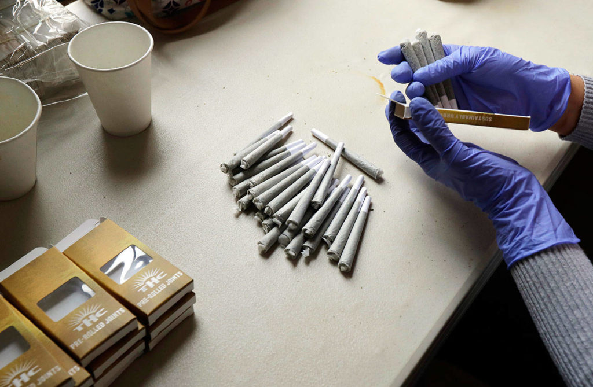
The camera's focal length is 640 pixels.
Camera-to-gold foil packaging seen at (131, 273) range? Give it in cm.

48.6 centimeters

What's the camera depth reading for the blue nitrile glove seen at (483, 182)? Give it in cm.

57.9 centimeters

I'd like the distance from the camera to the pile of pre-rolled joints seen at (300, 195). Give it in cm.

58.7 centimeters

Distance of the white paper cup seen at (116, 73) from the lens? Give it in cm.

56.4 centimeters

